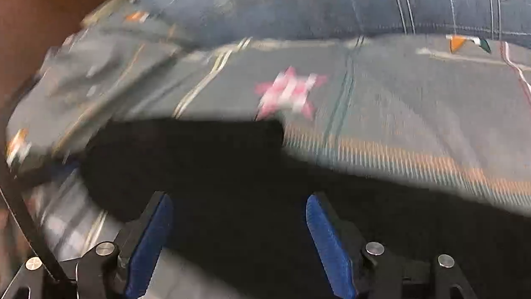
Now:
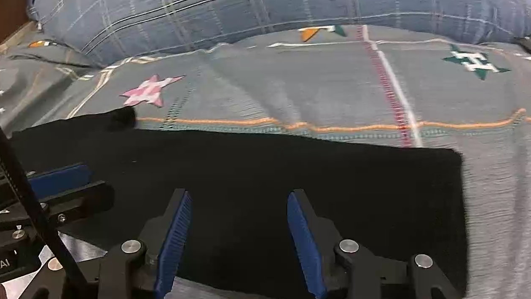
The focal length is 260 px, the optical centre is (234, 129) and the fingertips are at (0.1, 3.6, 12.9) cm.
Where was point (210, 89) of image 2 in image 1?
[371, 103]
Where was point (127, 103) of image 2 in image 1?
[264, 104]
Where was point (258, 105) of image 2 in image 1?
[433, 138]
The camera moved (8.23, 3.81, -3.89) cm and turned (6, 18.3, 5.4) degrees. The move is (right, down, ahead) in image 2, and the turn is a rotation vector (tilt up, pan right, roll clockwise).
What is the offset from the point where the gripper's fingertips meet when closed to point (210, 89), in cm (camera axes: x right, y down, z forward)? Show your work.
In image 1: (371, 103)
Lens distortion: too large to triangulate
Estimated depth: about 29.8 cm
Right of the camera = (x - centre x) * depth / focal length = (210 - 234) * 29.8 / 260 = -2.8 cm
Down from the camera = (y - centre y) * depth / focal length = (89 - 129) * 29.8 / 260 = -4.6 cm
From the fingertips = (right, down, depth) - fingertips = (-2.8, -4.6, 29.8) - (0.1, 3.6, 12.9) = (-2.9, -8.2, 16.9) cm
Between the fingers? no
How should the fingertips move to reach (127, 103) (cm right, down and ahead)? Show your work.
In image 1: (264, 104)
Lens distortion: too large to triangulate
Estimated depth: about 33.6 cm
Right of the camera: about -14.7 cm
Down from the camera: about -3.6 cm
From the fingertips = (right, down, depth) - fingertips = (-14.7, -3.6, 33.6) - (0.1, 3.6, 12.9) = (-14.8, -7.2, 20.7) cm
Between the fingers? no
